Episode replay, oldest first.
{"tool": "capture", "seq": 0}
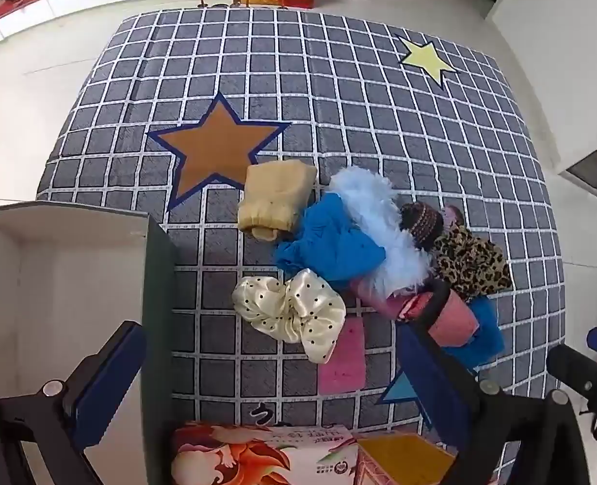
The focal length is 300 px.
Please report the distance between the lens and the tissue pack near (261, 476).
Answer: ~17.5 cm
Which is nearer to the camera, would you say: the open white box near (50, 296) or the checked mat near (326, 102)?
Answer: the open white box
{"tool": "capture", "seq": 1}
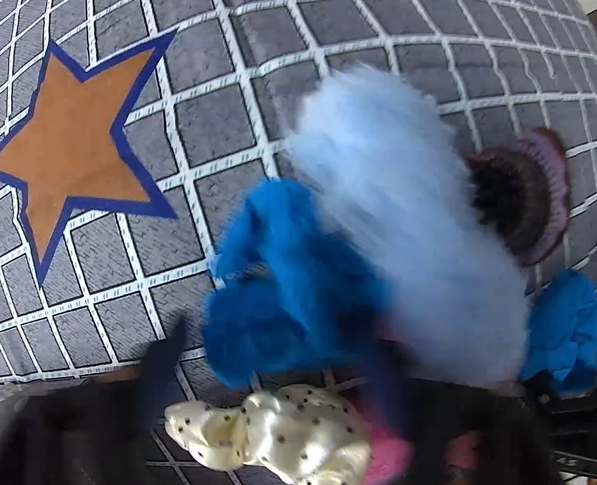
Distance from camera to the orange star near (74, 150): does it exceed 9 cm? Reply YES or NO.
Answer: YES
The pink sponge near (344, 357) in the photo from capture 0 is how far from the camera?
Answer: ~25.1 cm
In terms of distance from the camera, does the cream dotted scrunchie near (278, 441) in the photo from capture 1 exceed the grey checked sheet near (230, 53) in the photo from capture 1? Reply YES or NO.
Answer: NO
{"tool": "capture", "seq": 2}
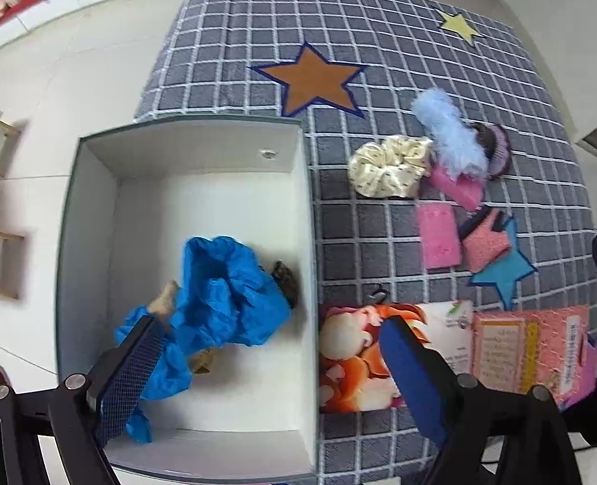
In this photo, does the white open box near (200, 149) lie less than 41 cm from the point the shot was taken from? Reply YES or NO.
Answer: YES
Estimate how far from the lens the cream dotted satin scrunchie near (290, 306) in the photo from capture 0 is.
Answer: ~22.7 cm
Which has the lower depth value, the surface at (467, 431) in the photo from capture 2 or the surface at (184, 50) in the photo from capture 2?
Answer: the surface at (467, 431) in the photo from capture 2
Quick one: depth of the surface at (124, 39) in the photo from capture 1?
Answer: ~11.5 cm
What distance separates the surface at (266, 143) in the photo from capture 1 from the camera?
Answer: ~13.0 cm
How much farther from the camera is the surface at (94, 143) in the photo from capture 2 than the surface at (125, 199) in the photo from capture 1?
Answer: 8.3 cm
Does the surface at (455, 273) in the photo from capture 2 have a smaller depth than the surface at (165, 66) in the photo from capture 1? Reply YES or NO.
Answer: NO
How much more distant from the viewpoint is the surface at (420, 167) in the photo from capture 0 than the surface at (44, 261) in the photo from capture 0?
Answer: ~10.6 cm
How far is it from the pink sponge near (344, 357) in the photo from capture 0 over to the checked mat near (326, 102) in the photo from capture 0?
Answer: ~29.1 cm
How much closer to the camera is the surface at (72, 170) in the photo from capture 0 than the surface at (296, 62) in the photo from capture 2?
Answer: 9.0 cm
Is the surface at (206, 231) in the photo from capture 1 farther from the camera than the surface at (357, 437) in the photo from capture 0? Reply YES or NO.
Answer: NO
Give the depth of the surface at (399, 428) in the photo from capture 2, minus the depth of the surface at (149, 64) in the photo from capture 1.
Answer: 14.2 cm
